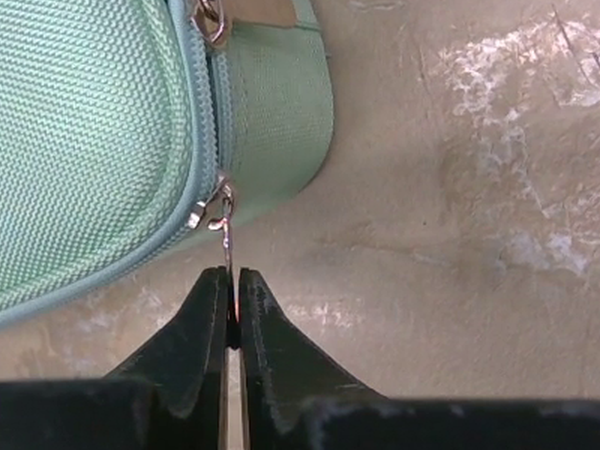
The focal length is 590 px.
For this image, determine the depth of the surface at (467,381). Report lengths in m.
0.201 metres.
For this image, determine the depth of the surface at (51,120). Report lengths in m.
0.123 metres.
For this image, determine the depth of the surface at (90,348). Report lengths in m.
0.256 metres.
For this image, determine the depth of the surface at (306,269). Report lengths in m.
0.214 metres.
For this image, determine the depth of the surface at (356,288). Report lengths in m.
0.209 metres.
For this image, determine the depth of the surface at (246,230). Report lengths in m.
0.220 metres.
